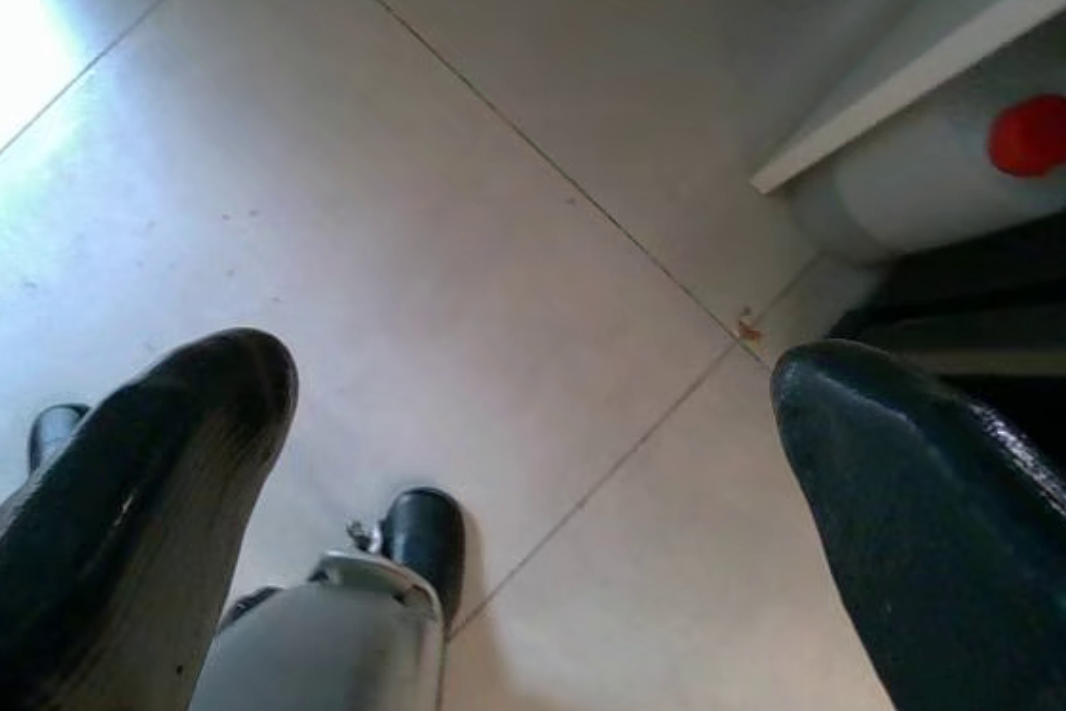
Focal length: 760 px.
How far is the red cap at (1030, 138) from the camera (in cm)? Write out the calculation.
Real span ≈ 4.4 cm
Edges: (1030, 99), (1030, 175)
Span in the image = 175 − 99 = 76 px
Depth = focal length × real span ÷ span in the image = 760 × 4.4 ÷ 76 = 44.0 cm
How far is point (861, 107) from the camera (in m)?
0.529
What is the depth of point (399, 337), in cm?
65.9
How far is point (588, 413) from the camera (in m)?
0.658
